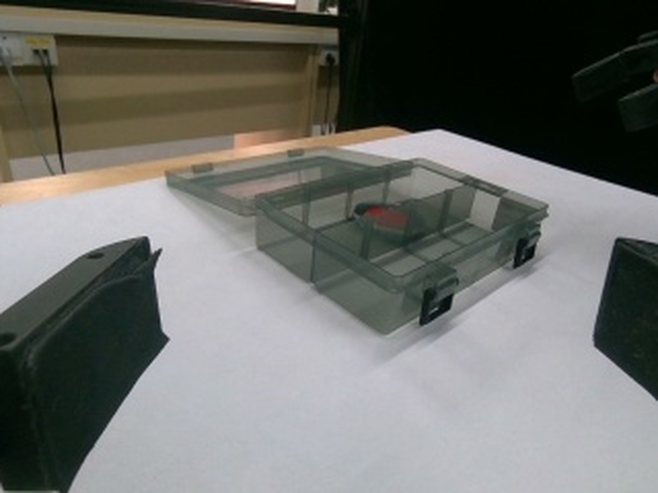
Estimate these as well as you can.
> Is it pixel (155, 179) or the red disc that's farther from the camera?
pixel (155, 179)
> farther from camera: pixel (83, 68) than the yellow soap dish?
not found
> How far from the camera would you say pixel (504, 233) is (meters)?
0.308 meters
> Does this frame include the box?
yes
